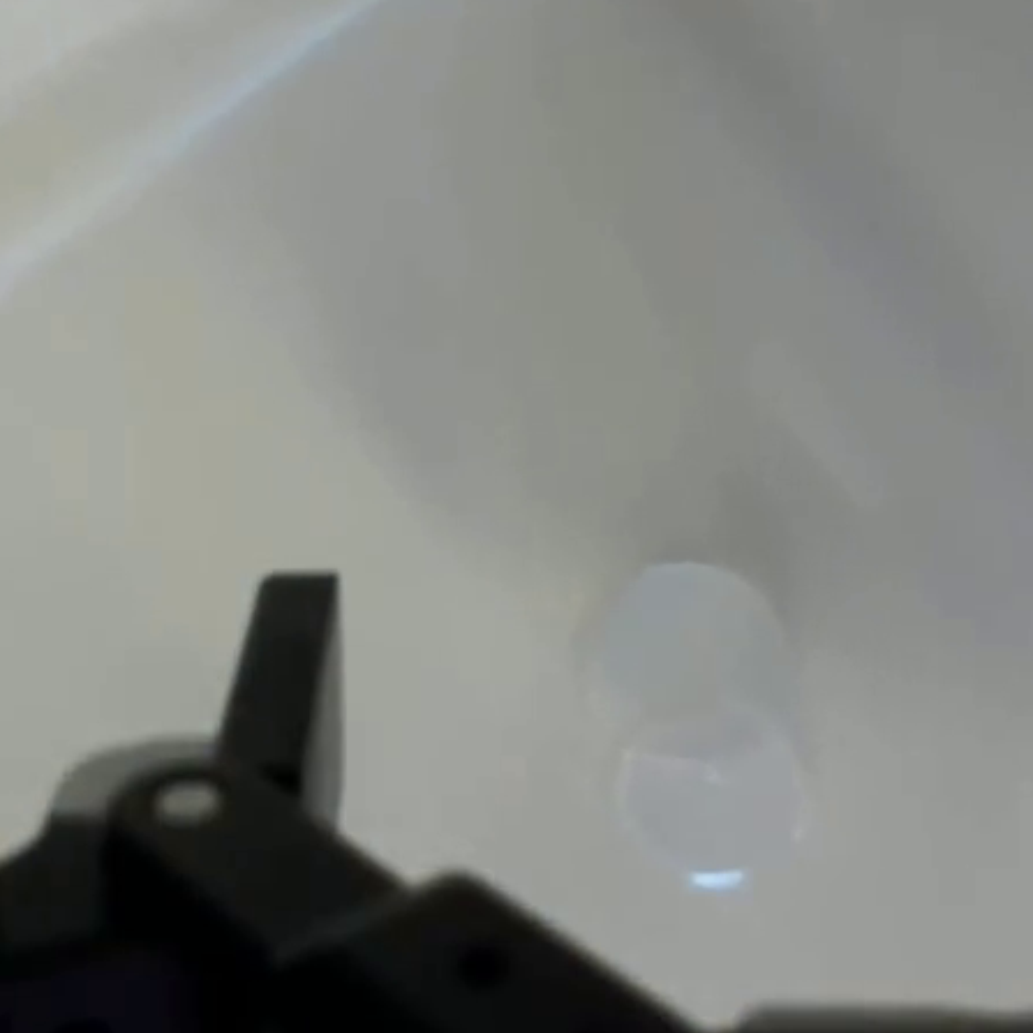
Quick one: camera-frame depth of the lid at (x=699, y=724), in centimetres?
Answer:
19.9 cm.
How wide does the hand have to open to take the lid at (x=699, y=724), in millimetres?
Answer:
21 mm.
